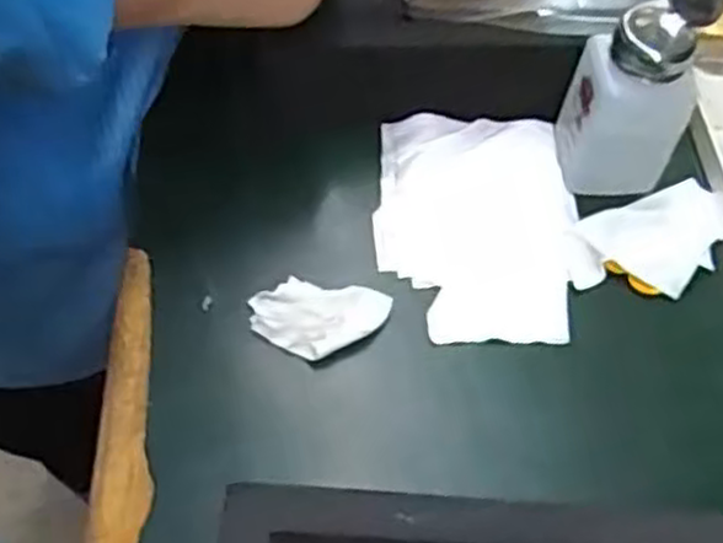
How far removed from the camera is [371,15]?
0.516 metres

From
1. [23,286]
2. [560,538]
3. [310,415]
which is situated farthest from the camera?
[23,286]

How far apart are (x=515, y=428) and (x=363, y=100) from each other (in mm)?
205

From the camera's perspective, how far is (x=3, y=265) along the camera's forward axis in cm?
54.6

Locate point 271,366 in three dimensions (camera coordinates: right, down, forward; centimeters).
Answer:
(-4.4, 4.6, 43.7)

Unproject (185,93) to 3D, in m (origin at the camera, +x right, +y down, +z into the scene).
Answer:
(-0.100, -0.101, 0.506)

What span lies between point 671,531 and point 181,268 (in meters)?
0.273

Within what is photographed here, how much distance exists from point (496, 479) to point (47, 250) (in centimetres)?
30.1

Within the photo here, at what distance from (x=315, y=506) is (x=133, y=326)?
0.140 metres

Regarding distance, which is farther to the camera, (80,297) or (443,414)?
(80,297)

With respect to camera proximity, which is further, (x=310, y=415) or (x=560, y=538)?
(x=310, y=415)

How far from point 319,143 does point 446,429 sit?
0.189 metres

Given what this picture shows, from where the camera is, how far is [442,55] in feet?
1.629

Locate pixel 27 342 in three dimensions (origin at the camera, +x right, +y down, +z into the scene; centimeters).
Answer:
(-24.3, 5.1, 66.0)

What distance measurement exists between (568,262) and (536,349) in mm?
53

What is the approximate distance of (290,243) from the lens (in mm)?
488

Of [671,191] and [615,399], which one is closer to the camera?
[615,399]

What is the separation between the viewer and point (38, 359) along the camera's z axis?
0.686m

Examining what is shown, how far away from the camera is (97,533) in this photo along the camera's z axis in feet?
1.262

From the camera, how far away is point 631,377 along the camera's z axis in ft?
1.465

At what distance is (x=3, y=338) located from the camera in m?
0.653

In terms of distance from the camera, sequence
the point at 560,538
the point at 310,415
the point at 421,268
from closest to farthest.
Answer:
the point at 560,538
the point at 310,415
the point at 421,268

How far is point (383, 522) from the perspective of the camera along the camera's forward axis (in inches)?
14.31
